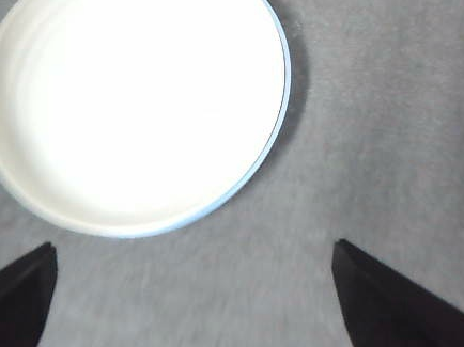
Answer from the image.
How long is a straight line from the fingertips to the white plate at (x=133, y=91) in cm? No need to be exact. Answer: 24
